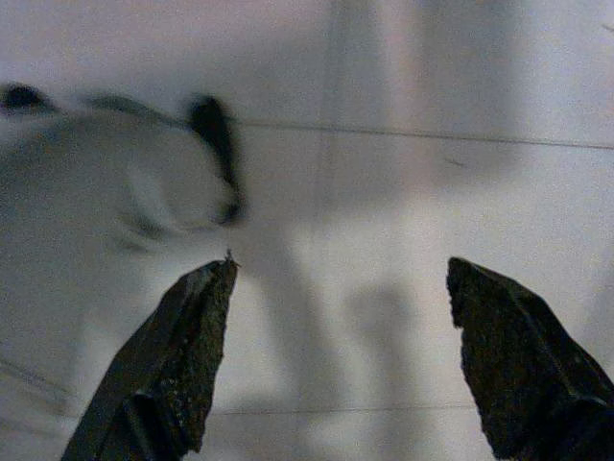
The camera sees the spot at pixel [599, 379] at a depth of 7 cm.
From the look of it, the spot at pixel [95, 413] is 7 cm from the camera.
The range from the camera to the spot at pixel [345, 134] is 64 cm.
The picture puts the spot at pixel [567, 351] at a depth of 7 cm.
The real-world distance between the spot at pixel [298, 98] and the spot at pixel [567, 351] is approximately 59 cm.
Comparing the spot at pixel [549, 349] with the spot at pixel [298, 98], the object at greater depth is the spot at pixel [298, 98].
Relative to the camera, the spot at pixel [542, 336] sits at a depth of 8 cm.
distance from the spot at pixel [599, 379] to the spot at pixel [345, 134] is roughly 60 cm
